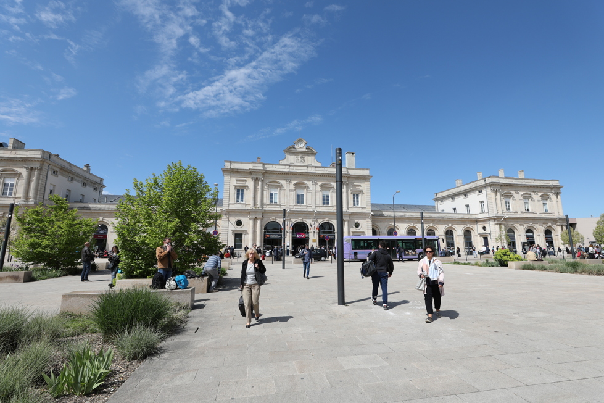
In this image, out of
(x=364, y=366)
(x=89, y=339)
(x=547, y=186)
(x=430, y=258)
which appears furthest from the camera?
(x=547, y=186)

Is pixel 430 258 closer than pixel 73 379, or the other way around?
pixel 73 379

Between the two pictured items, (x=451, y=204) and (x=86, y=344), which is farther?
(x=451, y=204)

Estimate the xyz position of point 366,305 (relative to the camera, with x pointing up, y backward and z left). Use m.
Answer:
(-2.73, -7.68, -1.69)

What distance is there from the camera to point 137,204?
11094 millimetres

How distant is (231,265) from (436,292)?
18787 mm

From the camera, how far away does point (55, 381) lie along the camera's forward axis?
10.6ft

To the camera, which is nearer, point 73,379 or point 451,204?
point 73,379

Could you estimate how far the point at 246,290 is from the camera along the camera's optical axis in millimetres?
6044

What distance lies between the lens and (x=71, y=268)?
55.1ft

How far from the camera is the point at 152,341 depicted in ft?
14.7

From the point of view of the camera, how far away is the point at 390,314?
6.74 meters

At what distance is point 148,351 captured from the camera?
4.41 m

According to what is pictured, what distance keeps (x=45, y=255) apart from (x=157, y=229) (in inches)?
419

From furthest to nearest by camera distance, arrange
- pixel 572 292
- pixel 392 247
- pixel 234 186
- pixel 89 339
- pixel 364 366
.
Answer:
pixel 234 186 > pixel 392 247 > pixel 572 292 > pixel 89 339 > pixel 364 366

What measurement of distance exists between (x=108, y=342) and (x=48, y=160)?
47669 mm

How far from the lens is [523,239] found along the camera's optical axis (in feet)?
163

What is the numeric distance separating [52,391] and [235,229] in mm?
38127

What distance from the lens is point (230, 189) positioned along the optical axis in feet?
138

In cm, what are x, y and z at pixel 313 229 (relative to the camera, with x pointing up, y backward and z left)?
(-412, -4262, -160)

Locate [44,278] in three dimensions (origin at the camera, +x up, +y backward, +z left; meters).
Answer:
(-3.75, -14.57, 12.62)

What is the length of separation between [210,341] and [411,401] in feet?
11.0

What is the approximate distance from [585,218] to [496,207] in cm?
2406
